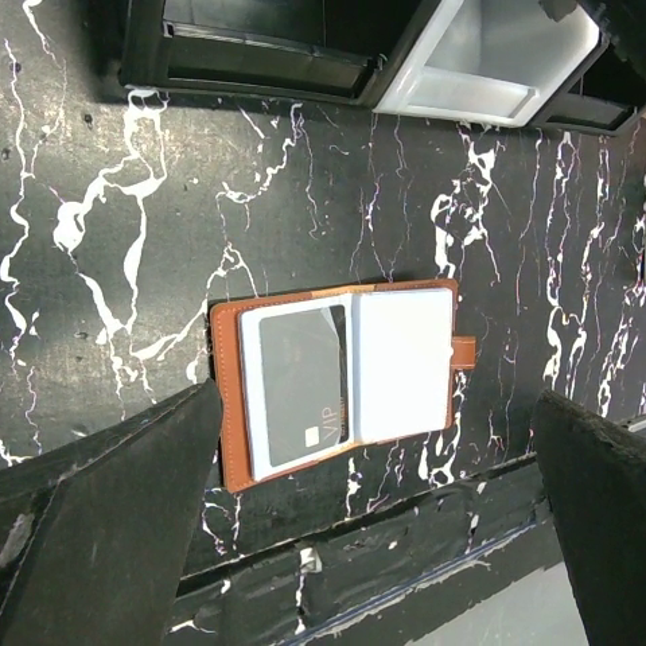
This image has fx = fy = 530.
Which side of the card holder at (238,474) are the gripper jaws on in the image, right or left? right
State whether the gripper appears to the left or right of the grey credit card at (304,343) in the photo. right
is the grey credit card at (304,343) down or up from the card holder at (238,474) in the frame up
